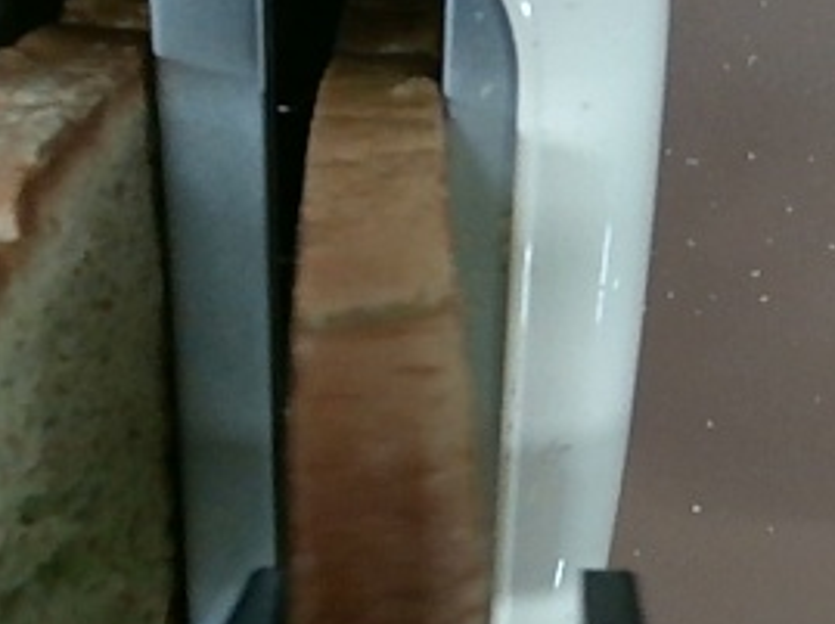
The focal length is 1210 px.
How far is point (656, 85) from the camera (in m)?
0.171
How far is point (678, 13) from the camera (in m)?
0.326
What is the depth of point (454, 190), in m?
0.173
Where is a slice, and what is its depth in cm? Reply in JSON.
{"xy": [389, 532], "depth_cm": 12.2}
